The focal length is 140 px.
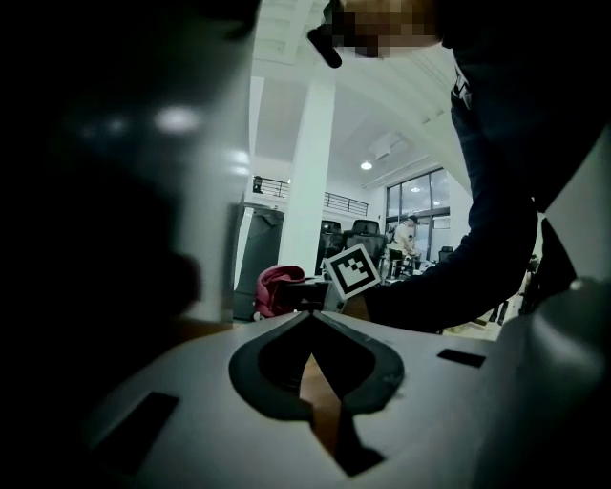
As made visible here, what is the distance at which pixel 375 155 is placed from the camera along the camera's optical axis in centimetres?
497.6

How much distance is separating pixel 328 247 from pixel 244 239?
1.170m

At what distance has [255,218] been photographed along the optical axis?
1214 mm

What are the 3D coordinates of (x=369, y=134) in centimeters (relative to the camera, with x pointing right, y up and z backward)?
(207.3, 355.6, -402.8)

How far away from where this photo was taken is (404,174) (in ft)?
17.107

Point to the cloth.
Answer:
[278, 287]

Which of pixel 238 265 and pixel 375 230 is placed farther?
pixel 375 230

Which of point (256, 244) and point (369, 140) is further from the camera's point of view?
point (369, 140)

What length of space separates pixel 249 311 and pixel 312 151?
1.341 metres

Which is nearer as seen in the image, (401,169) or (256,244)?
(256,244)

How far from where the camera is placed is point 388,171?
5645mm

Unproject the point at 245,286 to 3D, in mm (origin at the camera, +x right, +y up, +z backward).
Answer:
(-539, -404, -1147)

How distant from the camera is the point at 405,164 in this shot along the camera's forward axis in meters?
4.841

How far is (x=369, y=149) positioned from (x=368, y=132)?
2.998ft

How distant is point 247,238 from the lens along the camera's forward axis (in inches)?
46.89

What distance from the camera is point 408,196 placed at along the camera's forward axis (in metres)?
5.369

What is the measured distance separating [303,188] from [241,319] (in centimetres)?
117.0

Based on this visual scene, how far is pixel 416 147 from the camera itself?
157.89 inches
